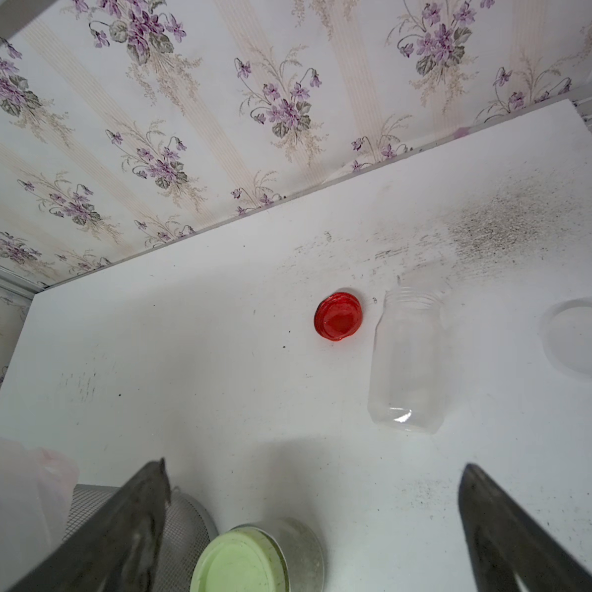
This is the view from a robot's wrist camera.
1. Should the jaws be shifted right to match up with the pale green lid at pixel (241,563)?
no
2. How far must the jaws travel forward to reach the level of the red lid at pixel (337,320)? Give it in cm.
31.7 cm from the fingertips.
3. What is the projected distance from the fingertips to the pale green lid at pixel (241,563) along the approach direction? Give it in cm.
8.6 cm more.
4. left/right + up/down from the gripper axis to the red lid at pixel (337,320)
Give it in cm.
The gripper should go 3.4 cm right and 13.9 cm down.
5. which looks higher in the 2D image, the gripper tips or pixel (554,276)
Pixel (554,276) is higher in the 2D image.
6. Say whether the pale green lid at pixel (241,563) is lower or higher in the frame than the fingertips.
In the frame, the pale green lid at pixel (241,563) appears lower than the fingertips.
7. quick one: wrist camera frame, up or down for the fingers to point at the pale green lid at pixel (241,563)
Down, as the camera sees it.
